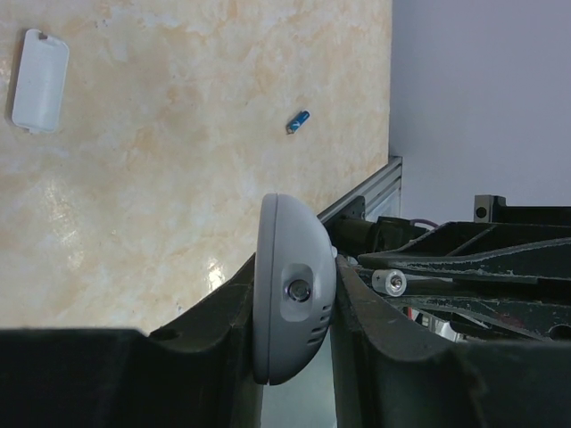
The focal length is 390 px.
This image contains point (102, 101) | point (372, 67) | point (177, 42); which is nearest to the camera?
point (102, 101)

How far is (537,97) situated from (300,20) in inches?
18.40

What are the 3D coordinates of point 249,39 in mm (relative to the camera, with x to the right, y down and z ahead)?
(-37, -181, 399)

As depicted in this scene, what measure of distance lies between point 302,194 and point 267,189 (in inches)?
3.24

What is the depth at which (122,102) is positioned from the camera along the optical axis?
11.75 inches

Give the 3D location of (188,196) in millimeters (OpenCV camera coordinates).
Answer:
(-92, -17, 370)

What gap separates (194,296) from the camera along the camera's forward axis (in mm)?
402

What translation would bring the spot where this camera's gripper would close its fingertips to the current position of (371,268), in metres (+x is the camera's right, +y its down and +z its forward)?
(0.031, 0.003, 0.010)

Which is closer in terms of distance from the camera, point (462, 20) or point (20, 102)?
point (20, 102)

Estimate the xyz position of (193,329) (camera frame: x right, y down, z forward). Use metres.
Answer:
(-0.018, 0.023, 0.078)

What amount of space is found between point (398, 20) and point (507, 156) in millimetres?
331

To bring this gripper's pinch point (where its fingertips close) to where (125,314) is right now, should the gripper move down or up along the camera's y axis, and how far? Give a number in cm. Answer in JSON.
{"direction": "down", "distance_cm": 6.7}

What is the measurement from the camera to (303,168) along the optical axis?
531 mm

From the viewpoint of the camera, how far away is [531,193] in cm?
72.1

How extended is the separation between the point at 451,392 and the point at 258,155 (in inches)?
16.61

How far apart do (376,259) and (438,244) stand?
5.1 cm

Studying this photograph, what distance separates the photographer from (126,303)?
0.334 metres

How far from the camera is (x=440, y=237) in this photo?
0.195m

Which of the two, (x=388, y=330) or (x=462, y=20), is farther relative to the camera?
(x=462, y=20)

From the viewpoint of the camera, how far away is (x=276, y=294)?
0.085 metres

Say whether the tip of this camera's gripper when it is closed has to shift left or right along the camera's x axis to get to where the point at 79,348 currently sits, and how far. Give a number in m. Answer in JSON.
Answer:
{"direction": "left", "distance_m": 0.022}

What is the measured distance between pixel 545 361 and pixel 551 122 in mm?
790

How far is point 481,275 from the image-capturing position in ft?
0.498

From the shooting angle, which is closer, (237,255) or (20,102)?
(20,102)

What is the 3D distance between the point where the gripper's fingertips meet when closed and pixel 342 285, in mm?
42

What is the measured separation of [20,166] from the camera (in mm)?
250

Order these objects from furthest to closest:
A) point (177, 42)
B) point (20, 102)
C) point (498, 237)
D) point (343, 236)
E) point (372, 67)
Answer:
point (372, 67) → point (343, 236) → point (177, 42) → point (20, 102) → point (498, 237)
